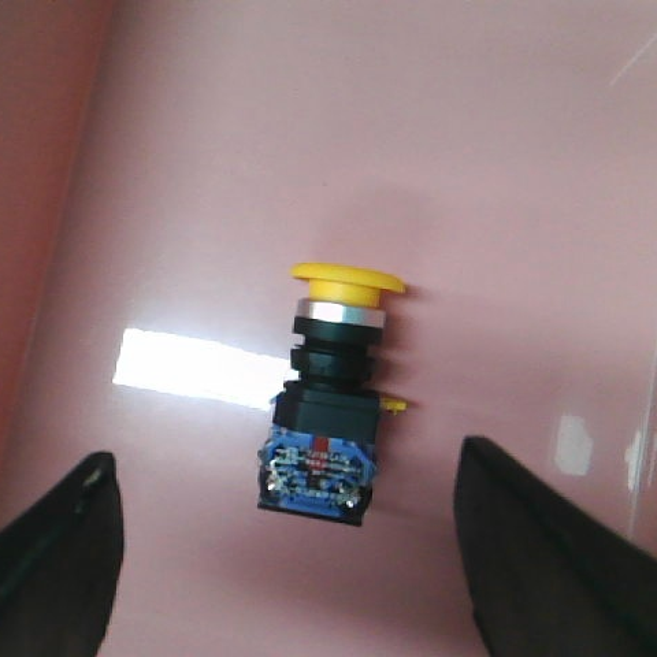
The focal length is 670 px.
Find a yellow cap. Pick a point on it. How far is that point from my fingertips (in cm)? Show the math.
Where the fingertips would meet: pixel (300, 497), depth ≈ 11.7 cm
Yellow cap: pixel (340, 284), depth ≈ 21.1 cm
Forward = object depth − fingertip depth = 21.1 − 11.7 = 9.4 cm
Right of the fingertips ≈ 1.5 cm
Down from the fingertips ≈ -4.1 cm
Total distance = √(forward² + right² + down²) = √(9.4² + 1.5² + (-4.1)²) = 10.4 cm
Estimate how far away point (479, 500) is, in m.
0.10
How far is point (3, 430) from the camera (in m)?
0.24
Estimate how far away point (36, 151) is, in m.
0.23
